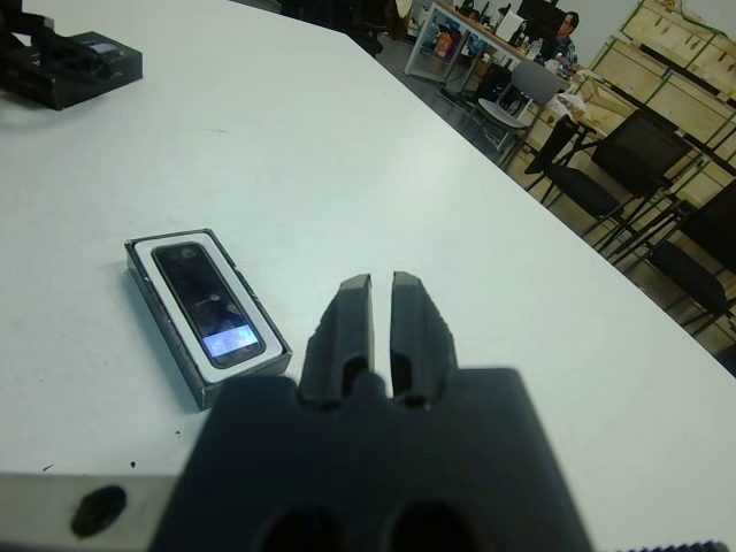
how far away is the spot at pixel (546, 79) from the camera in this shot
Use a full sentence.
The spot at pixel (546, 79) appears at a camera distance of 2.30 m.
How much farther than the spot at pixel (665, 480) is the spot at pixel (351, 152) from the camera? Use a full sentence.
The additional distance from the camera to the spot at pixel (351, 152), beyond the spot at pixel (665, 480), is 0.15 m.
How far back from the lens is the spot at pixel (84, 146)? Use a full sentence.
In this image, the depth of the spot at pixel (84, 146) is roughly 0.25 m.
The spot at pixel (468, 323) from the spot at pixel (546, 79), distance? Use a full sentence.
The actual distance between the spot at pixel (468, 323) and the spot at pixel (546, 79) is close to 2.71 m.
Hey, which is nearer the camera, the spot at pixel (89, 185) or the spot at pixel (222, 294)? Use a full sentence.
Of the spot at pixel (89, 185) and the spot at pixel (222, 294), nearest the camera position is the spot at pixel (222, 294).
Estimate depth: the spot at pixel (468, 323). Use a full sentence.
The spot at pixel (468, 323) is at a depth of 0.29 m.
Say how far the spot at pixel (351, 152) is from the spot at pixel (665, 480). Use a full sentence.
The straight-line distance between the spot at pixel (351, 152) and the spot at pixel (665, 480) is 0.44 m.
